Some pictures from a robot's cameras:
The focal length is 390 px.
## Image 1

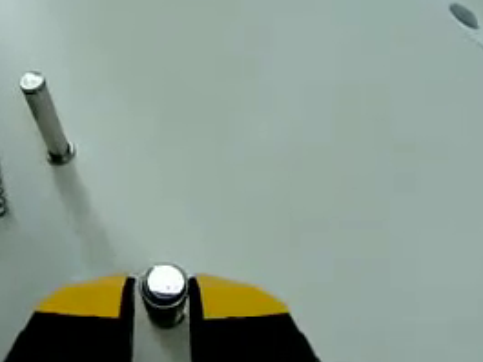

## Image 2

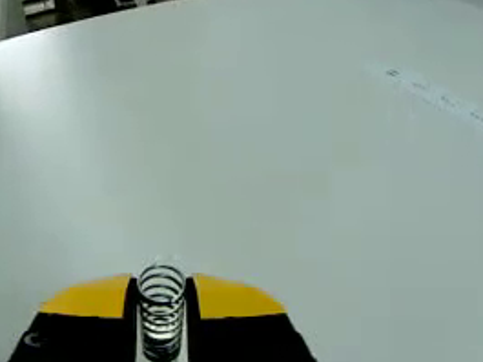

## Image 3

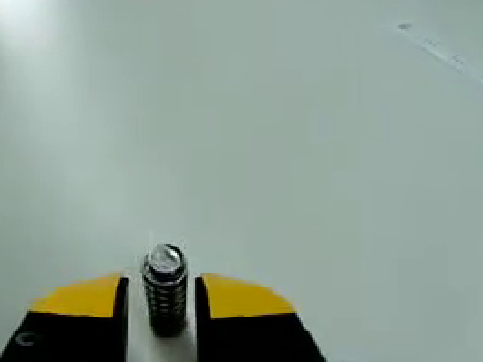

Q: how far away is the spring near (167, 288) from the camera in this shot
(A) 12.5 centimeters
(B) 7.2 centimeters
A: A
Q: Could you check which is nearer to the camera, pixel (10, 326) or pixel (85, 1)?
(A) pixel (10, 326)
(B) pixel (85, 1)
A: A
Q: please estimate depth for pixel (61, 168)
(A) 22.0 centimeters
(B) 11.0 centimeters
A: A
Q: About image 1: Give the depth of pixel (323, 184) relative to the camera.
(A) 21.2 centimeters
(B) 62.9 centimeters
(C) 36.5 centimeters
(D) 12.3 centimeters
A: A
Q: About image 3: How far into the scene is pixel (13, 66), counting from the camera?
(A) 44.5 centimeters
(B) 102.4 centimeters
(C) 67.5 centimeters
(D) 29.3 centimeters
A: D
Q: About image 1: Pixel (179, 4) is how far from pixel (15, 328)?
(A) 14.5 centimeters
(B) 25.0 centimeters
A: B
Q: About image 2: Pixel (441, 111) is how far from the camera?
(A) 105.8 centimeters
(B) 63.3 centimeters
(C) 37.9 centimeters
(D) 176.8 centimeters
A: C
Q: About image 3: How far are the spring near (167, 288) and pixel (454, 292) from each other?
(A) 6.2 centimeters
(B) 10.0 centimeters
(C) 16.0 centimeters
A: C
